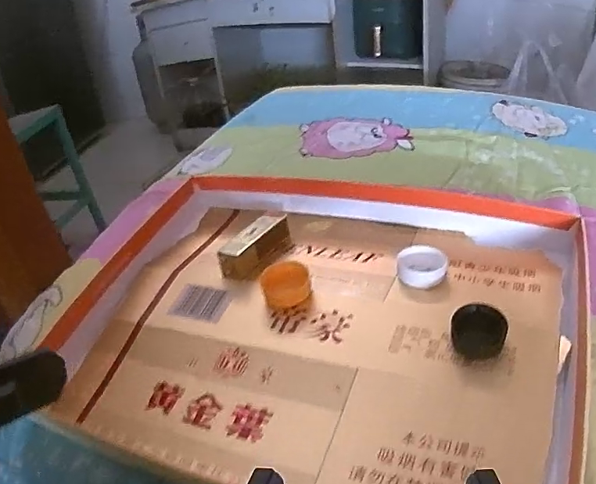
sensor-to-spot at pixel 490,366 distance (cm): 22.7
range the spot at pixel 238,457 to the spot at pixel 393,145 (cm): 34.1
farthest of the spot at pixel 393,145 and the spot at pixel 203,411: spot at pixel 393,145
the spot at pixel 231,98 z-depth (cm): 201.7
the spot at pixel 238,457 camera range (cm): 21.7
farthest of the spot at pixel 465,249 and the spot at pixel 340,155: spot at pixel 340,155
